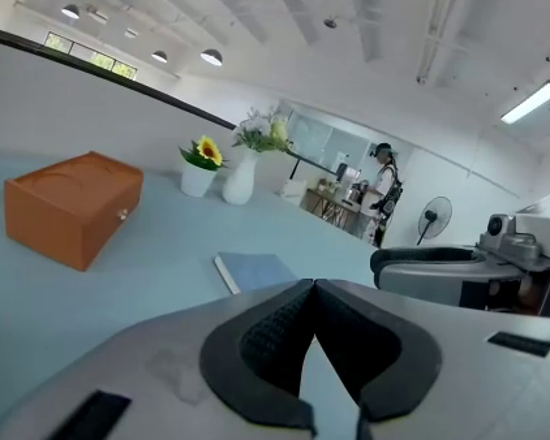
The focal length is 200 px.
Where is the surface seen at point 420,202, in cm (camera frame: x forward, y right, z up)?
(291.4, 256.3, 23.3)

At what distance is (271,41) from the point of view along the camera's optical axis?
3.647 m

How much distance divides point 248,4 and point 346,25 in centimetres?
204.0

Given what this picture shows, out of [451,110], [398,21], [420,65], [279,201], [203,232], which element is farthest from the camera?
[451,110]

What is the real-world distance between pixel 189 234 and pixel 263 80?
15.966ft

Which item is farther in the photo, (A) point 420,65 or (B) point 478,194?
(B) point 478,194

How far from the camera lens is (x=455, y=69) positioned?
1.736 m

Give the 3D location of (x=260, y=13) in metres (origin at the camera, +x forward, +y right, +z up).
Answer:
(2.704, -0.503, 4.117)

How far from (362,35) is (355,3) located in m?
0.691

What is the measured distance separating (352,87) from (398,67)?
3.366ft

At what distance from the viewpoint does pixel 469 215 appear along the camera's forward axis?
247.7 cm

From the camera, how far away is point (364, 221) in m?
2.178

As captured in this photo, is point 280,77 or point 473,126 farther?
point 280,77

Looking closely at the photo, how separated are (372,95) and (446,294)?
13.566 feet

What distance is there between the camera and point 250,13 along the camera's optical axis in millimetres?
2758

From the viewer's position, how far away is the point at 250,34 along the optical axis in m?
3.417

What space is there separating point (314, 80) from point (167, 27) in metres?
4.258

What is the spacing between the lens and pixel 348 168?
3688mm

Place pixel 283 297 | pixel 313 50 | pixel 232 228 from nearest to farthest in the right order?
pixel 283 297 < pixel 232 228 < pixel 313 50

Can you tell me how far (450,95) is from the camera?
7.445 ft

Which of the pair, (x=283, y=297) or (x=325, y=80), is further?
(x=325, y=80)

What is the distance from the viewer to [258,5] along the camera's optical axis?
2480 mm

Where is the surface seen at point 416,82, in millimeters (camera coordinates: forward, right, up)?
(2528, 2631, 2550)
